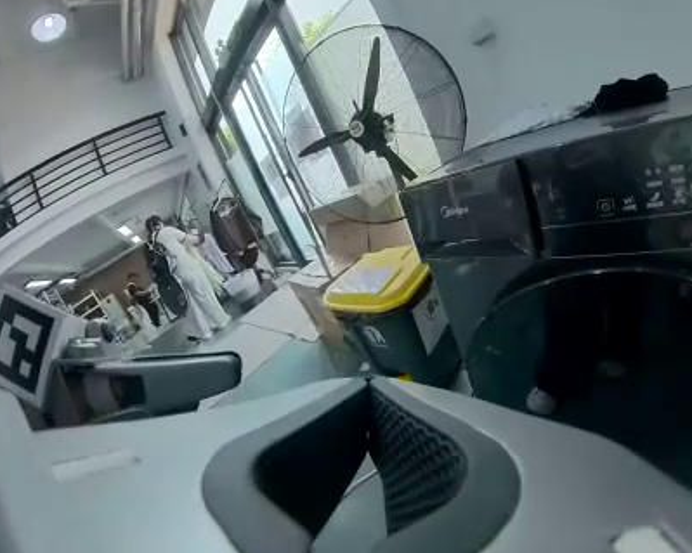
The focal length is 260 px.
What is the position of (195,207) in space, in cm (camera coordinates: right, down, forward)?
(-272.9, -119.7, 431.2)

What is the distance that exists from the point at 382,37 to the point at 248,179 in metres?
3.073

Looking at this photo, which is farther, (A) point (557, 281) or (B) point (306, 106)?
(B) point (306, 106)

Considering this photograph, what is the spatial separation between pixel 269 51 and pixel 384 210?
2014mm

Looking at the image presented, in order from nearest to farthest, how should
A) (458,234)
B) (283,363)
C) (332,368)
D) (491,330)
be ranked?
(458,234) → (491,330) → (332,368) → (283,363)

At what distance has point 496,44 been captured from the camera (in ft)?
2.132

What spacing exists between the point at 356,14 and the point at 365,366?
2.166 m

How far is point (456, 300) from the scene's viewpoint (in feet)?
1.477

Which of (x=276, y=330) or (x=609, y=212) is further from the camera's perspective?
(x=276, y=330)

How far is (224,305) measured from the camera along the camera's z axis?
10.196 feet

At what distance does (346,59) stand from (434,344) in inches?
47.22

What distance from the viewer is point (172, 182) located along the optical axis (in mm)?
4692

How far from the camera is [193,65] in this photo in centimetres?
298.9

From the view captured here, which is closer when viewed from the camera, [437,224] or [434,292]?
[437,224]

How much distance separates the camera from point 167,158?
13.092ft

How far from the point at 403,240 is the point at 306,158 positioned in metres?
1.396

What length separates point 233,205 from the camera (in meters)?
3.557

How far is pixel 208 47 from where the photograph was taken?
2.498m

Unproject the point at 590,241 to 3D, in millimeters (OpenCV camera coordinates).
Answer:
(285, -35, 230)

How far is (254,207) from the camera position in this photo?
3.742 meters

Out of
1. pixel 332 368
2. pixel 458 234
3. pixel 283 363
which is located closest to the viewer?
pixel 458 234

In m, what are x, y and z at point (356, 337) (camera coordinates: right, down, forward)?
(0.040, 0.243, 1.037)

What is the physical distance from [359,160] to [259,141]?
1575 millimetres
